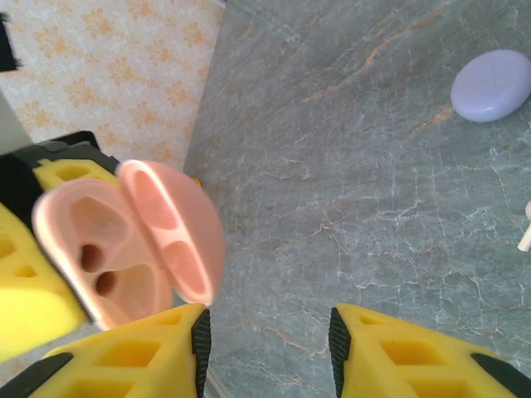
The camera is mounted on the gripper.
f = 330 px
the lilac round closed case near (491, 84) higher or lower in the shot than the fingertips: Higher.
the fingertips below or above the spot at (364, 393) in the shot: Above.
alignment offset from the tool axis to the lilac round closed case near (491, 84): Right by 15.0 cm, up by 4.5 cm.
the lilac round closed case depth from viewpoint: 21.7 cm.
